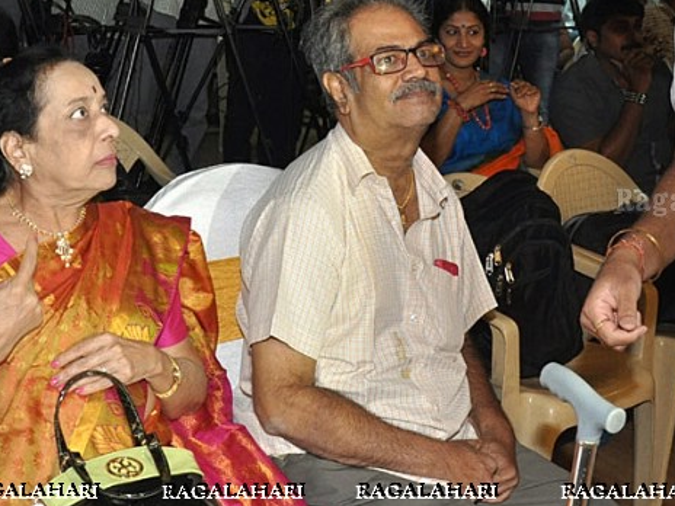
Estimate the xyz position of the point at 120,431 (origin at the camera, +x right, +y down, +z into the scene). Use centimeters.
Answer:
(-34, 27, 174)

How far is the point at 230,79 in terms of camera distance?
16.1 ft

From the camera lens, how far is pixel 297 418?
1750mm

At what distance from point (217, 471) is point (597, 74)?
2.55 m

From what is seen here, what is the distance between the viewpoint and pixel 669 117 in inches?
153

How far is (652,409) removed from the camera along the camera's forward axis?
111 inches

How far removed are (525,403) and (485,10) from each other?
1.56 m

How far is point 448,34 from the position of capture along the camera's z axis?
3.51 m

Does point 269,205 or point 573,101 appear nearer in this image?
point 269,205

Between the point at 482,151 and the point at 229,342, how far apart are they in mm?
1527

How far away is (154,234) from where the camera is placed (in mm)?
1860

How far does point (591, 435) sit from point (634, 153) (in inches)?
116

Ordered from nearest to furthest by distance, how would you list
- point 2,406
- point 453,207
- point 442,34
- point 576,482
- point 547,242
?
1. point 576,482
2. point 2,406
3. point 453,207
4. point 547,242
5. point 442,34

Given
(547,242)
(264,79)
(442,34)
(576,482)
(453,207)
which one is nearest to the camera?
(576,482)

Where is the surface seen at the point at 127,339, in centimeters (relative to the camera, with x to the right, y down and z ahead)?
(-32, 13, 171)

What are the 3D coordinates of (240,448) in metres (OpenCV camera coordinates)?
(-0.16, 0.31, 1.81)

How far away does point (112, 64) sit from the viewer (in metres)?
4.47

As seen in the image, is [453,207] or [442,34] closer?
[453,207]

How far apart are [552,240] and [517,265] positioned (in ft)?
0.34

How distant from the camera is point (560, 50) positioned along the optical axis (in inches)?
216

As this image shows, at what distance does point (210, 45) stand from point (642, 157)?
203 centimetres

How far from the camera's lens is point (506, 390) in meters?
2.45

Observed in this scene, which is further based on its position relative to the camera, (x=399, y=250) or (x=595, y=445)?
(x=399, y=250)
